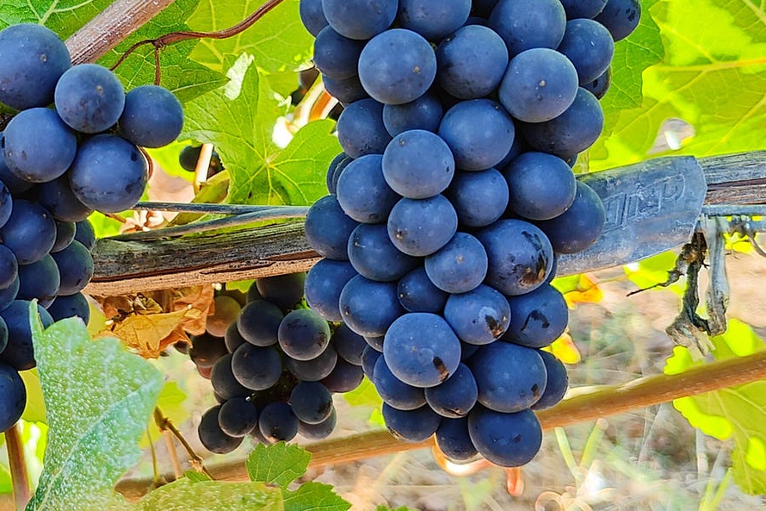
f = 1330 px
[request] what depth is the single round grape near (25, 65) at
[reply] The z-distance from the camera to the single round grape near (25, 65) is 260mm.
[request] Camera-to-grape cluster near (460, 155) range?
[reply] The camera sees the grape cluster near (460, 155) at a depth of 271mm.
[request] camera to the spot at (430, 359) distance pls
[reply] From where the picture was taken, the spot at (430, 359) is about 270mm away.
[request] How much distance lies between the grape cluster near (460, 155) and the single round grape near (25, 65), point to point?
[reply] The actual distance between the grape cluster near (460, 155) and the single round grape near (25, 65) is close to 90mm.
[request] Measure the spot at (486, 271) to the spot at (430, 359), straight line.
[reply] The spot at (486, 271) and the spot at (430, 359) are 22mm apart.
